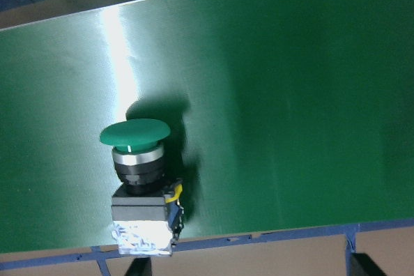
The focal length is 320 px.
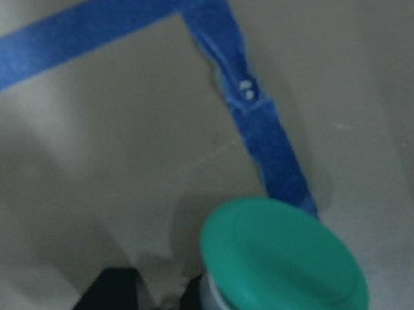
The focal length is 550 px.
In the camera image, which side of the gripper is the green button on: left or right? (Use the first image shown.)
left
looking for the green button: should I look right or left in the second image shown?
right
